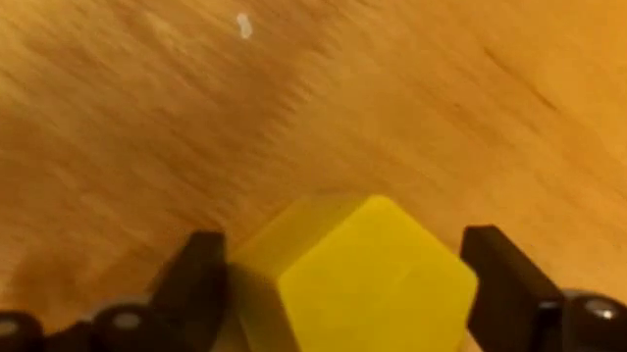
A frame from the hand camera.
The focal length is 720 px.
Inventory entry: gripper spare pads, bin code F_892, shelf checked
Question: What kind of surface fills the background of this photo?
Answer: It is a brown surface with a wood-like grain.

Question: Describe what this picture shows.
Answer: A yellow block with a five-sided face sits between two black gripper fingers above a brown wood-grain surface.

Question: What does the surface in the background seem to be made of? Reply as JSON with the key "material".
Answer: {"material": "wood"}

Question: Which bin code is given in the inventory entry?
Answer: F_892

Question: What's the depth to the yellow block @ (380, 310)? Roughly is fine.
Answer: About 141 millimetres

